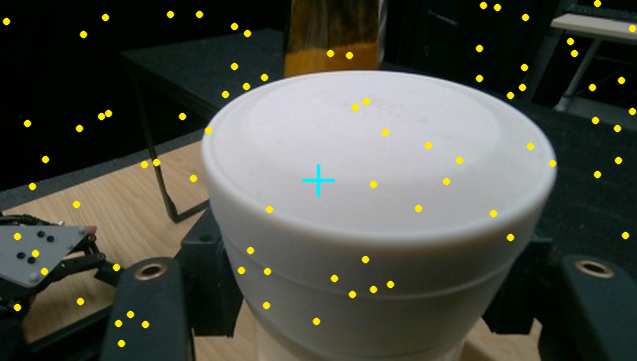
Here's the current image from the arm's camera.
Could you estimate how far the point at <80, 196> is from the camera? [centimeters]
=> Measured from the camera, the point at <80, 196> is 42.9 centimetres away.
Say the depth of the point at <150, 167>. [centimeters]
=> The point at <150, 167> sits 49.0 centimetres from the camera.
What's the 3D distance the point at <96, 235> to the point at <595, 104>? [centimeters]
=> The point at <96, 235> and the point at <595, 104> sit about 198.3 centimetres from each other.
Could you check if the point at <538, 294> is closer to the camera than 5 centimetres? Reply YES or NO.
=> NO
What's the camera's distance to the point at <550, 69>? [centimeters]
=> Relative to the camera, the point at <550, 69> sits at a depth of 162.1 centimetres.
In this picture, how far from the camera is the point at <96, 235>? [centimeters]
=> Seen from the camera, the point at <96, 235> lies at a depth of 38.0 centimetres.
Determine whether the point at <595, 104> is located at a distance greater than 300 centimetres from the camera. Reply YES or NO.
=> NO
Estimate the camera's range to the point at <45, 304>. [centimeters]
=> Relative to the camera, the point at <45, 304> sits at a depth of 30.8 centimetres.
